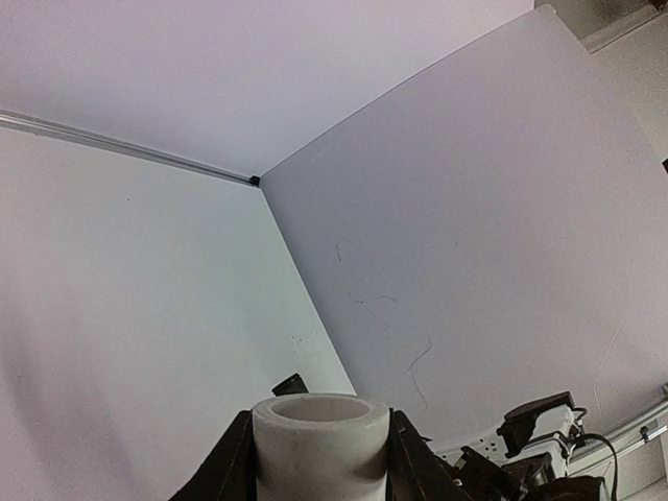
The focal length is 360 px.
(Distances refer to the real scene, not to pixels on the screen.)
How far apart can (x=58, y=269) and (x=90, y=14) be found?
13.34 inches

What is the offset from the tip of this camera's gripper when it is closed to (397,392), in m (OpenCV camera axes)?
(0.182, 0.325, 0.742)

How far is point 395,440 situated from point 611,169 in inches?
35.00

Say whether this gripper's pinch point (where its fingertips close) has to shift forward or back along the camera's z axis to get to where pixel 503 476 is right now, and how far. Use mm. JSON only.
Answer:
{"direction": "forward", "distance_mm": 89}

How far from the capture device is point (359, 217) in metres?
0.895

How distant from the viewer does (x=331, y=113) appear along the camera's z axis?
862 millimetres

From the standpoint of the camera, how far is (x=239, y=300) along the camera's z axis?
0.652 meters

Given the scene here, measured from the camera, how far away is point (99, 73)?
1.401 feet

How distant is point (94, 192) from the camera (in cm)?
46.0

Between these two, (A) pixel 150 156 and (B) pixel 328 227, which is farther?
(B) pixel 328 227

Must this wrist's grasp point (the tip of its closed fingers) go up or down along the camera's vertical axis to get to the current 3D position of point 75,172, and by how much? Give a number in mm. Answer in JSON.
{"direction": "up", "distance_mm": 160}

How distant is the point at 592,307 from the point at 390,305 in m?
0.499

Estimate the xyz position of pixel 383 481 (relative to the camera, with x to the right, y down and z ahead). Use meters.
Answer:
(0.015, 0.063, 0.079)

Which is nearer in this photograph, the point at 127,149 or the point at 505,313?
the point at 127,149

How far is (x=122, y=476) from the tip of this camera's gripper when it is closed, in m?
0.366

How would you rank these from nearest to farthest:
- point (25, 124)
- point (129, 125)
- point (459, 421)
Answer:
point (25, 124)
point (129, 125)
point (459, 421)

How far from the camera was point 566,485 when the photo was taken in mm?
204

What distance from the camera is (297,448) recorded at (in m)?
0.070

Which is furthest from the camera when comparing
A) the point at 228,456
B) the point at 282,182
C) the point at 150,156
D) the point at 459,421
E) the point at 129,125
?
the point at 282,182

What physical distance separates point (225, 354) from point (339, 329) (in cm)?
40.8

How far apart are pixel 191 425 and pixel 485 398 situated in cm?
67.2

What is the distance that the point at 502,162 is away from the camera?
754mm

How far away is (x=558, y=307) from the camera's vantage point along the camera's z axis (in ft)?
2.261

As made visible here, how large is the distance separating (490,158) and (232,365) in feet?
2.337

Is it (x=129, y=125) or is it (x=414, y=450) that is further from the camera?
(x=129, y=125)

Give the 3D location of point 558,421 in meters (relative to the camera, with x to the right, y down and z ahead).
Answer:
(0.321, 0.243, 0.373)

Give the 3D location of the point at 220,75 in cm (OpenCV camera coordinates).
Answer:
(-18.8, -30.3, 57.4)
